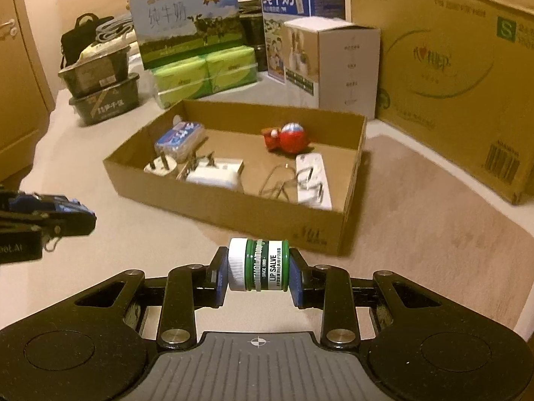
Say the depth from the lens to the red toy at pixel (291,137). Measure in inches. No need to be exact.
The camera is 16 in from the red toy at pixel (291,137).
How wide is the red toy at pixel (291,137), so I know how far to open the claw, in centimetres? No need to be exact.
Around 4 cm across.
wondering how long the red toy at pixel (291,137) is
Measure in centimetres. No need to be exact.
Looks like 7 cm.
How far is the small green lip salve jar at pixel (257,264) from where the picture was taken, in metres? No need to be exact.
0.13 m, roughly.
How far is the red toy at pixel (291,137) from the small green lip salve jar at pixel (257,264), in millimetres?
About 303 mm, straight-line.
